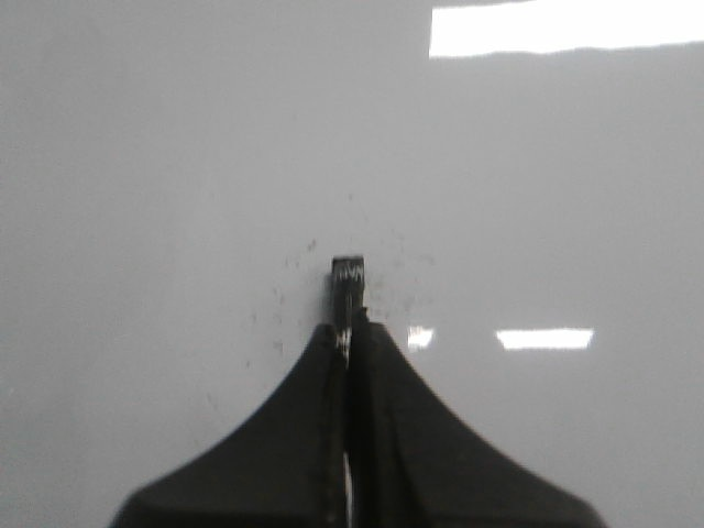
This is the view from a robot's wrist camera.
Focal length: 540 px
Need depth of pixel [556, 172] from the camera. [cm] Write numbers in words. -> Thirty-seven centimetres
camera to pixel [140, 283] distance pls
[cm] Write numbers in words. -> Thirty-five centimetres
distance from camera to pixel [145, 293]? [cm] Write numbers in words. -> Thirty-five centimetres
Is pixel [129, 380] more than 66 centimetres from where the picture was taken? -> No
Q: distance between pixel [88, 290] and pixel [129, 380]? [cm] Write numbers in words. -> Six centimetres
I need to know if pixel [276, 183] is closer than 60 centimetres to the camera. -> Yes
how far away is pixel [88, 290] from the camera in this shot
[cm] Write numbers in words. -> Thirty-five centimetres
